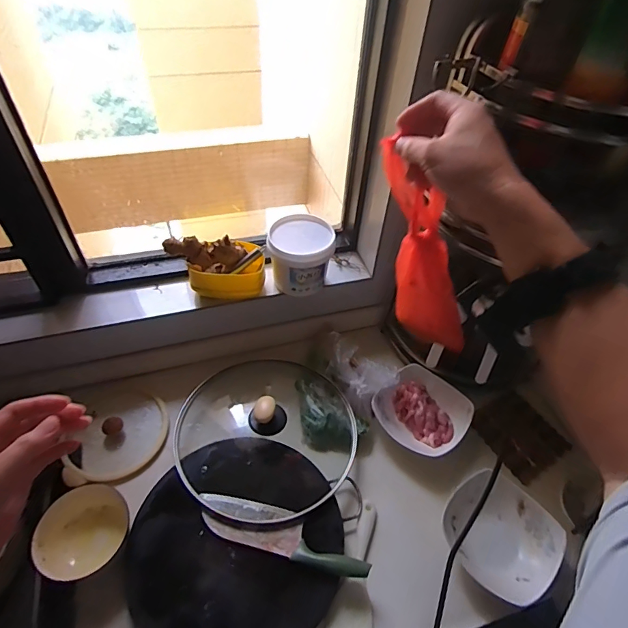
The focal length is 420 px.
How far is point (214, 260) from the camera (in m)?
0.77
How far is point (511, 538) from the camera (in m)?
0.67
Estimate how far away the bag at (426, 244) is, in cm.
48.8
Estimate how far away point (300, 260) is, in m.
0.79
